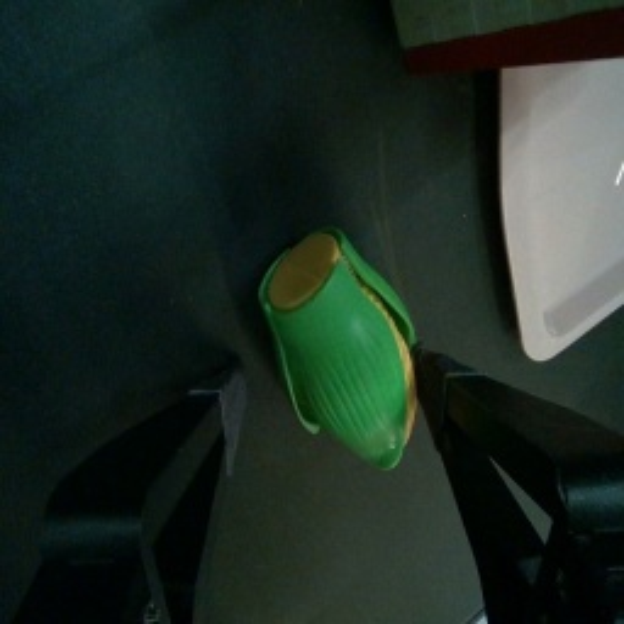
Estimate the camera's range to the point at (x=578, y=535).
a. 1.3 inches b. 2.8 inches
b
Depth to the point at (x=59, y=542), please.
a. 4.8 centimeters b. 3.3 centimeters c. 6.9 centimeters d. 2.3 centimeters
c
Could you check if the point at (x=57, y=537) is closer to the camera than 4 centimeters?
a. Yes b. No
b
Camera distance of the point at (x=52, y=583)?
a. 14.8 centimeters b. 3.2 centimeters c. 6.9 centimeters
c
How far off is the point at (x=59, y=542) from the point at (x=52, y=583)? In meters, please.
0.006 meters
